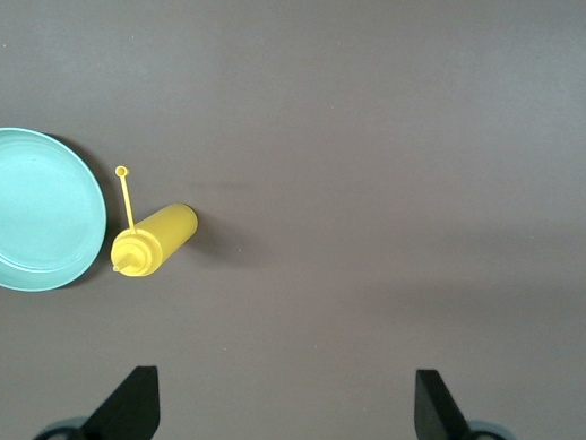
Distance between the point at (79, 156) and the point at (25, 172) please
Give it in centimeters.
7

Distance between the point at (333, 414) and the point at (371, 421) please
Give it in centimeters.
6

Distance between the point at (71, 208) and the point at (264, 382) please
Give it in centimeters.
33

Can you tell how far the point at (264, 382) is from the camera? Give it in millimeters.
599

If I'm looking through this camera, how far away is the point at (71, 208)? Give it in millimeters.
551

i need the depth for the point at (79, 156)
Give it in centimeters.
55

